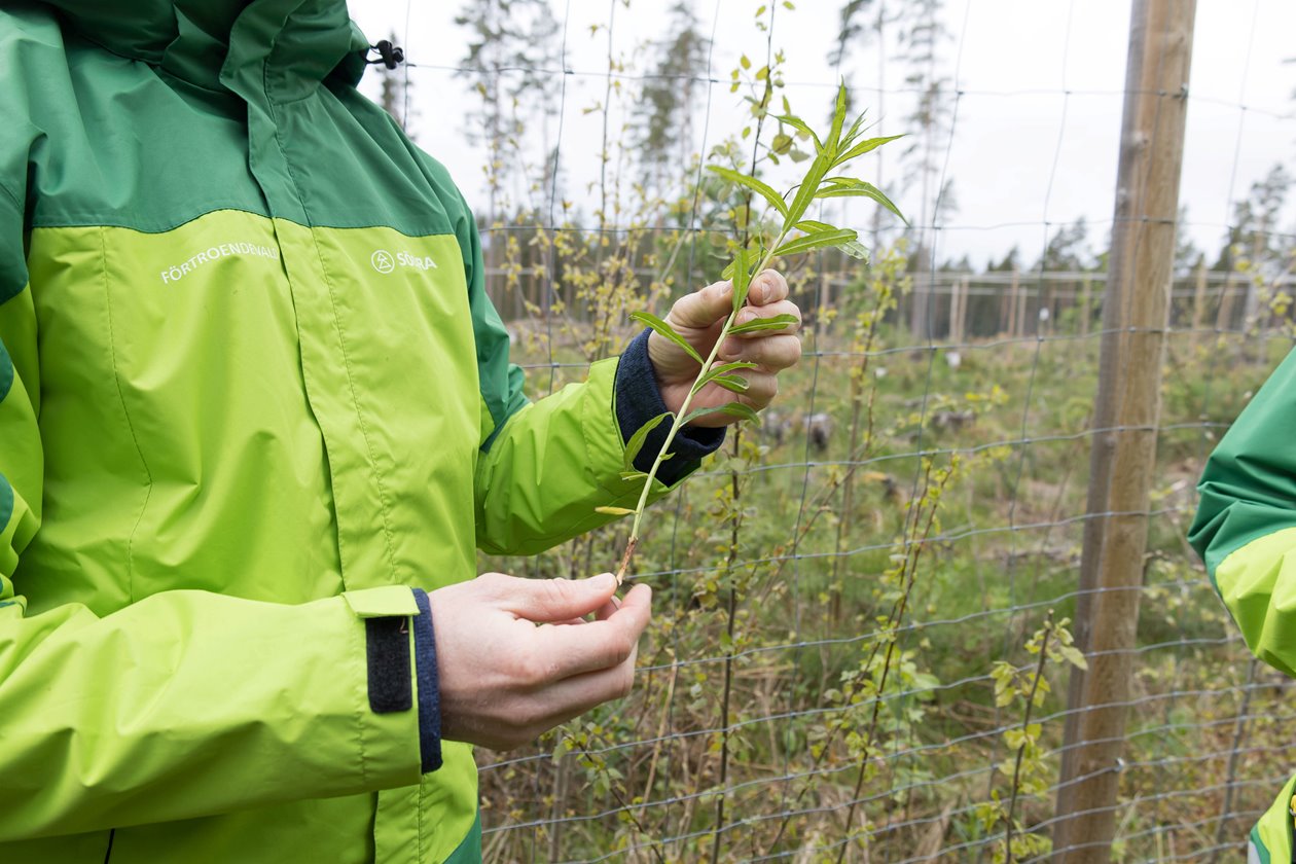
Q1. Let me know the length of the green plant sprig. Tell me briefly.
A1. Probably 31.9 centimeters.

Q2. Longest visible extent of the jacket cuff seen at (427, 684)? Tell me briefly.
A2. About 9.1 centimeters.

Q3. From the camera, how far is the plant stem seen at (679, 419)? Answer in a sentence.
A3. I'd estimate 65.1 centimeters.

